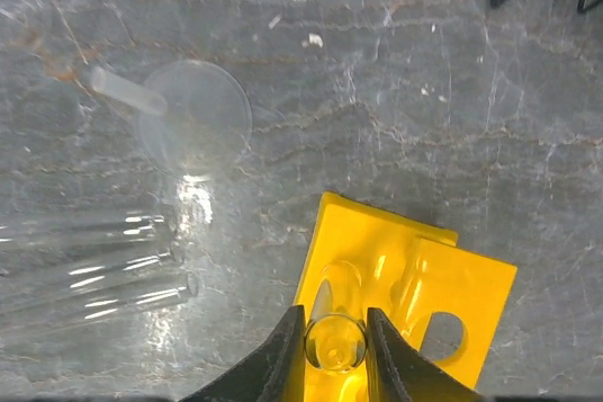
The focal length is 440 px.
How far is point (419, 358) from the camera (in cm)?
9.9
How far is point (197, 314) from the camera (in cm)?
25.4
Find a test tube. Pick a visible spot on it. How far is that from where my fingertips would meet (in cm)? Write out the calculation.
Where the fingertips would meet: pixel (337, 318), depth ≈ 14.9 cm
Test tube: pixel (156, 292), depth ≈ 25.1 cm
Ahead = object depth - fingertip depth = 25.1 - 14.9 = 10.2 cm
Right of the fingertips ≈ -10.5 cm
Down from the fingertips ≈ 0.0 cm
Straight-line distance = √(ahead² + right² + down²) = √(10.2² + (-10.5)² + 0.0²) = 14.6 cm
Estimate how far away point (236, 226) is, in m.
0.247
